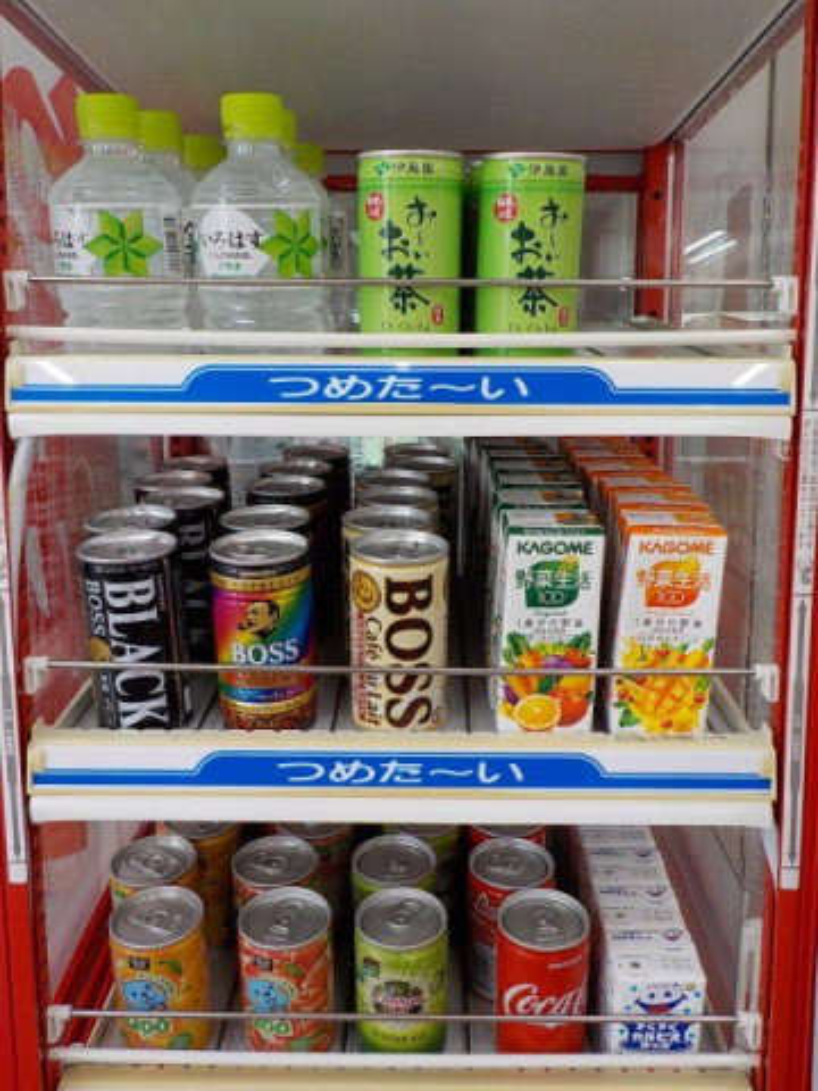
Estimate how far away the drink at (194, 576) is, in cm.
62.2
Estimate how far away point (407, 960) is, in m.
0.536
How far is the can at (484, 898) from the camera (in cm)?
61.1
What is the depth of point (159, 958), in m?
0.529
